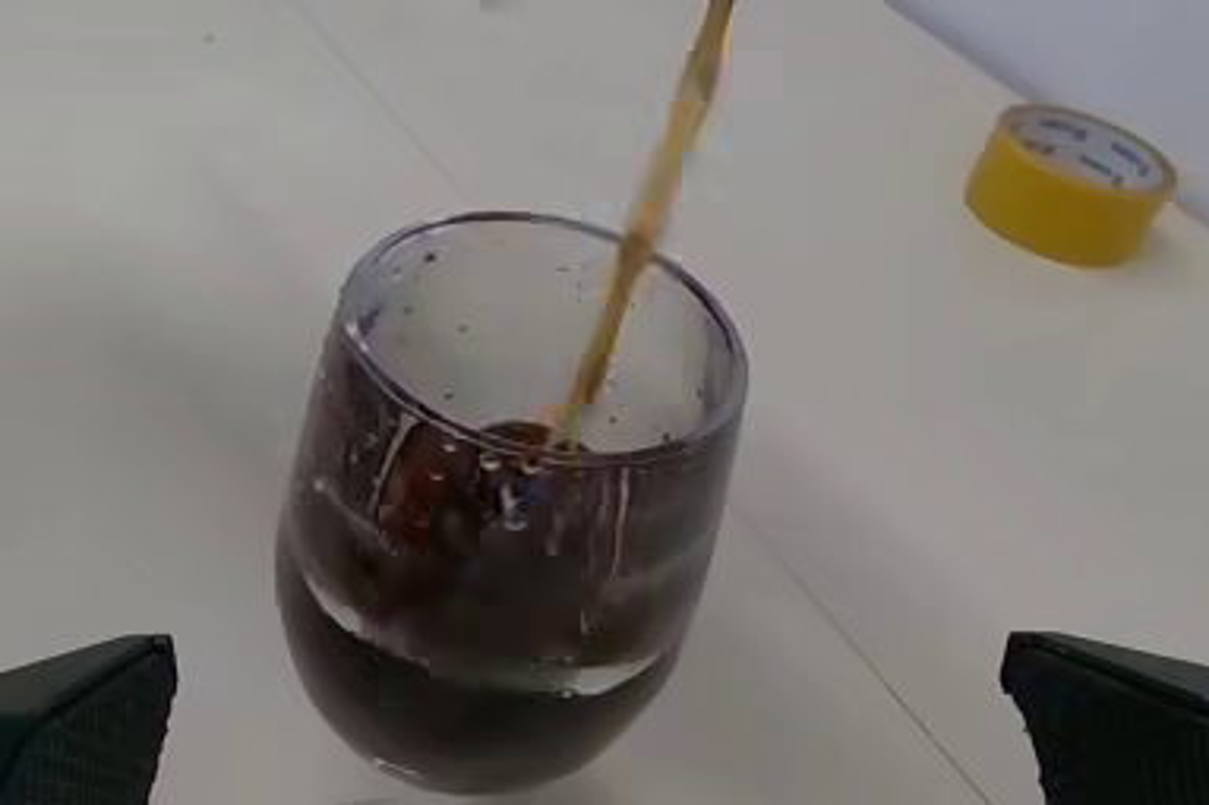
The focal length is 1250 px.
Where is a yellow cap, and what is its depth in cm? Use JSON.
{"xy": [1065, 184], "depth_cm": 56.2}
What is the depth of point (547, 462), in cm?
16.6
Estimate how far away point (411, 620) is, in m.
0.180
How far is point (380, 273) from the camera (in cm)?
18.9
